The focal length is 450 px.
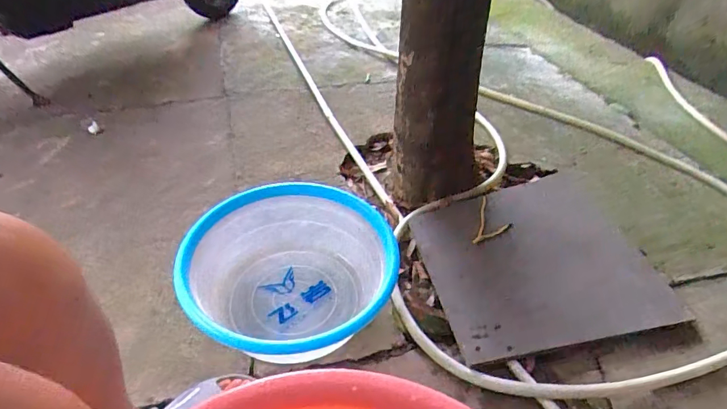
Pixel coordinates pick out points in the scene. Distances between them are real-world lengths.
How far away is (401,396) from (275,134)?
3.217ft

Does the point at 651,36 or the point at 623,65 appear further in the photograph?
the point at 651,36

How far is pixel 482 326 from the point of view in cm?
85.9

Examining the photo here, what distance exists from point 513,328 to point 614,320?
0.201 m

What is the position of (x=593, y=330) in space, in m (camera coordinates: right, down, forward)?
(0.437, 0.239, 0.852)

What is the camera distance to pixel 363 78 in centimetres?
164.3

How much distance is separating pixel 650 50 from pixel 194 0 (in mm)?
2087

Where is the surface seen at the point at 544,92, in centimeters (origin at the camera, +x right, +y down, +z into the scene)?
(69.9, -43.2, 172.6)

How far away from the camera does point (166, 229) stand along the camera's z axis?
3.295 feet

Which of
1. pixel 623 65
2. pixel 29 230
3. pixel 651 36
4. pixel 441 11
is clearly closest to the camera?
pixel 29 230

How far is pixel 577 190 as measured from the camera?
3.901 feet

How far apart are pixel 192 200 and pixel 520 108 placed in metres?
1.147

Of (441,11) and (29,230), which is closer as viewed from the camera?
(29,230)

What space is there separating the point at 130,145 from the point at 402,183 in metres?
0.791

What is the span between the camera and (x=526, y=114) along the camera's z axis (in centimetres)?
158.1

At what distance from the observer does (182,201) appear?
3.578 ft

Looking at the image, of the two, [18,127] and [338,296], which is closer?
[338,296]

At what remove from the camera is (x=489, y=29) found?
2.389m

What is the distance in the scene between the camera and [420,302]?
918mm

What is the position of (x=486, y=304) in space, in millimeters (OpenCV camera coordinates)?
(247, 201, 900)

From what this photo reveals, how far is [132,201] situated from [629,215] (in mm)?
1244

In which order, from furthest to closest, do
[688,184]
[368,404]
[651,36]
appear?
1. [651,36]
2. [688,184]
3. [368,404]

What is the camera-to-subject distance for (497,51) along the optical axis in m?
1.982
